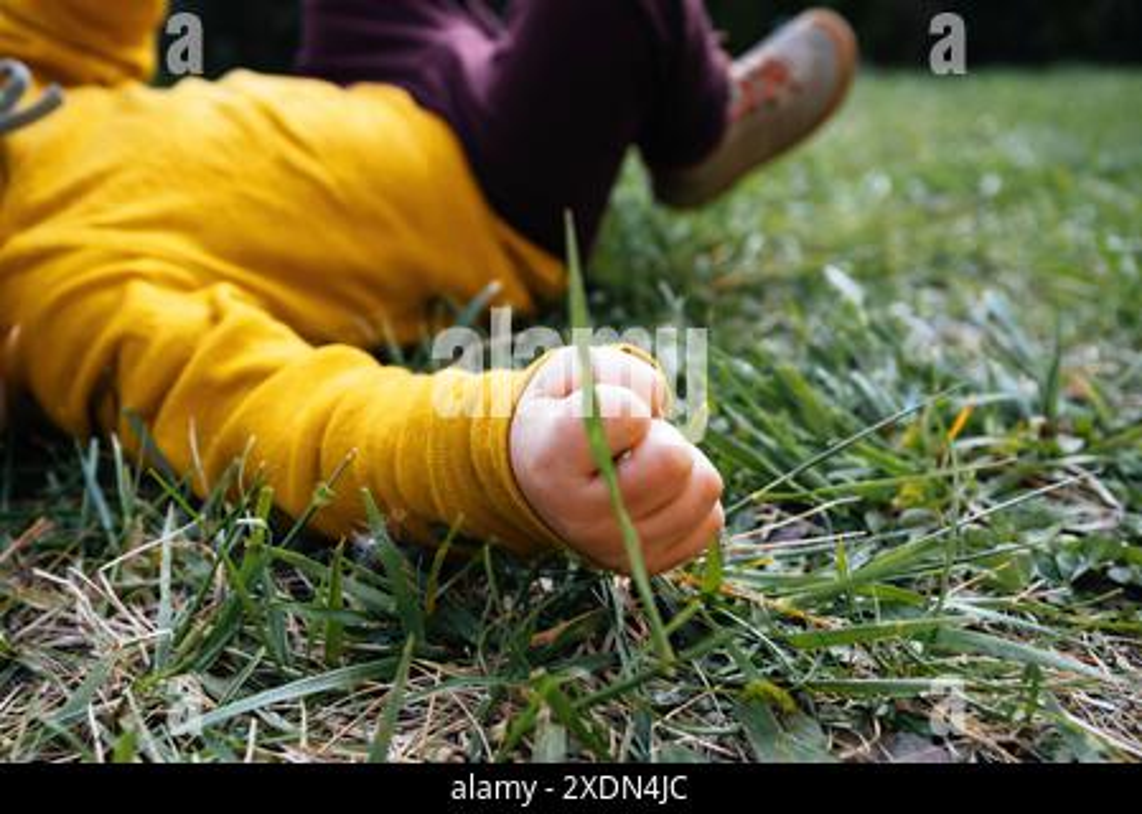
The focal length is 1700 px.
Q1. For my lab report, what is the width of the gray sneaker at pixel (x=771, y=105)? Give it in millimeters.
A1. 59 mm.

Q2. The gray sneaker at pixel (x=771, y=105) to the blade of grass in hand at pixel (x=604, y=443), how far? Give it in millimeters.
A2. 550 mm.

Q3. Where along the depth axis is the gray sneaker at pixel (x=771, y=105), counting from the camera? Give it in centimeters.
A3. 98.1 cm.

